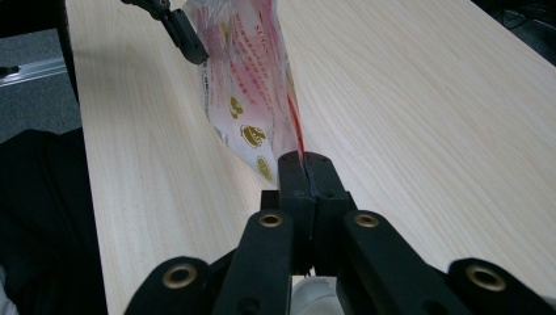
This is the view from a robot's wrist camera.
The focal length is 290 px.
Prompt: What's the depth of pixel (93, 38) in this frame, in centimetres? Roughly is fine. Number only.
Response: 38

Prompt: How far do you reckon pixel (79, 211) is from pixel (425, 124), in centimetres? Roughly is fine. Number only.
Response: 43

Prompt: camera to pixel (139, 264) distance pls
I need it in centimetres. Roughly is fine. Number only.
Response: 25

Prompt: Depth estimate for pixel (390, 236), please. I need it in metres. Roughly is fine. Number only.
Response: 0.07

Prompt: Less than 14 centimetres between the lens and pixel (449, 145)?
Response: no

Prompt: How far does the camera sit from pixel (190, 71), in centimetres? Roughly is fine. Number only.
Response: 36

